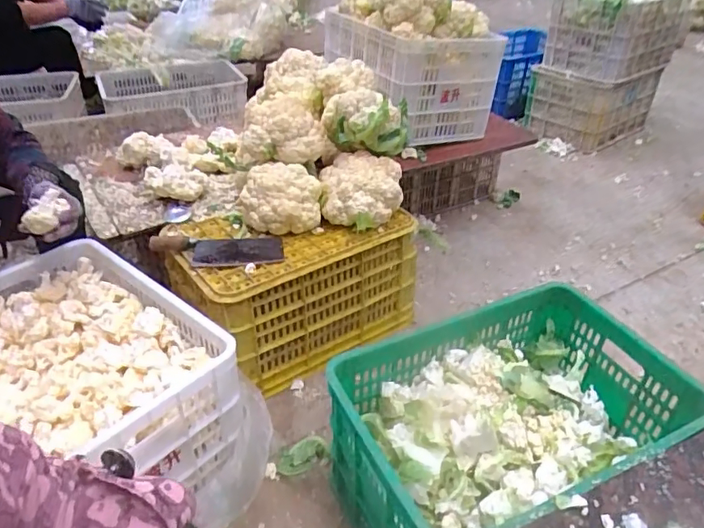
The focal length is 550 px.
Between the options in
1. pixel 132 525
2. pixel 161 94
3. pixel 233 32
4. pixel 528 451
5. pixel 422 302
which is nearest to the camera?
pixel 132 525

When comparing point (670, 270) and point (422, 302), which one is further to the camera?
point (670, 270)

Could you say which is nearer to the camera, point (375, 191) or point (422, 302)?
point (375, 191)

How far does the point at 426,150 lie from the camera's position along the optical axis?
1600mm

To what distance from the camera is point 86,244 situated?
44.85 inches

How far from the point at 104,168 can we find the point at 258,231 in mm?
583

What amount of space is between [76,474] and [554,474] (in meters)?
0.737

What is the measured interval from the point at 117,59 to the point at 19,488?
89.71 inches

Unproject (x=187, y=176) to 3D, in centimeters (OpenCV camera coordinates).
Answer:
(-38.6, -20.5, 127.5)

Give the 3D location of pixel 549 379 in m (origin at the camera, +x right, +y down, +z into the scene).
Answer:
(0.373, 0.218, 1.032)

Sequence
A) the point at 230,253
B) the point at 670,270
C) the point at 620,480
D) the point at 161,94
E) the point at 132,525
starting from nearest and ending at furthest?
1. the point at 132,525
2. the point at 620,480
3. the point at 230,253
4. the point at 670,270
5. the point at 161,94

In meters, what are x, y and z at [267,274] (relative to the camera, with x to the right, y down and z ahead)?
(-0.165, 0.020, 1.070)

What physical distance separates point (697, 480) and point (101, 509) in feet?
2.397

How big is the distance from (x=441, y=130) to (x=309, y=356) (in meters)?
0.824

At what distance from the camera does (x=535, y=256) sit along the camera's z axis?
1.684 meters

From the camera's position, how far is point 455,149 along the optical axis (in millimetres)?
1664

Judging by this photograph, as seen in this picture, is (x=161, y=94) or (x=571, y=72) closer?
(x=161, y=94)

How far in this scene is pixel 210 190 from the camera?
4.335 feet

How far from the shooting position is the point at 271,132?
3.838ft

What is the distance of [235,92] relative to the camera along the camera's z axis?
2026 mm

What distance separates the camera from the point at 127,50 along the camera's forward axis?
2.222 m

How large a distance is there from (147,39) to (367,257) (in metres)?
1.841

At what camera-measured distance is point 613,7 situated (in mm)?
2051
